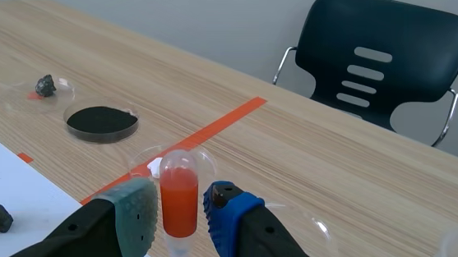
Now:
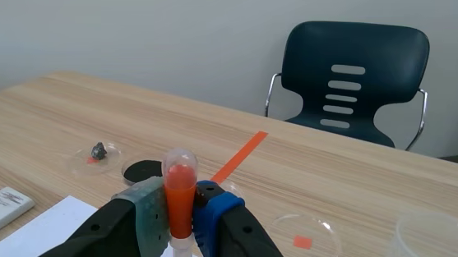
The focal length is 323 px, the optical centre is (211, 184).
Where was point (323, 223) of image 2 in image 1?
[318, 223]
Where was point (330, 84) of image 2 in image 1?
[350, 68]
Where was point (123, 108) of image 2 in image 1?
[98, 47]
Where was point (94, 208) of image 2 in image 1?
[13, 153]
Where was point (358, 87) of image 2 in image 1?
[381, 77]
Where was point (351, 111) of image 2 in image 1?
[367, 103]
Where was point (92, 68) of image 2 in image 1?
[87, 11]
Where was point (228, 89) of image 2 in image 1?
[235, 59]
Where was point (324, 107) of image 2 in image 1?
[338, 95]
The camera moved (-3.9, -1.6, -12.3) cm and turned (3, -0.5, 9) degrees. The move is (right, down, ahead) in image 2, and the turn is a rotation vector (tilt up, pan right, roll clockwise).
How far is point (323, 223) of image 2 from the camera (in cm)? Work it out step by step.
Match in image 1: (318, 223)
Lens distortion: small
Without the rotation = (318, 223) rotated by (-3, 0.5, -9) degrees = (328, 223)
Shift in x = 328 - 323 = 5 px, too small to triangulate
Depth ~ 42.9 cm
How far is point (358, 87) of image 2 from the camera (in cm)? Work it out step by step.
Match in image 1: (381, 77)
Lens distortion: small
Without the rotation = (381, 77) rotated by (-3, 0.5, -9) degrees = (364, 70)
Shift in y = 70 - 87 = -17 px
Pixels from centre = 70 - 184 = -114 px
Depth = (focal length * move down - pixels from centre * move ahead) / shift = (323 * (-1.6) - (-114) * (-12.3)) / (-17) = (-516.8 - 1402.2) / (-17) = -1919 / (-17) = 112.9 cm
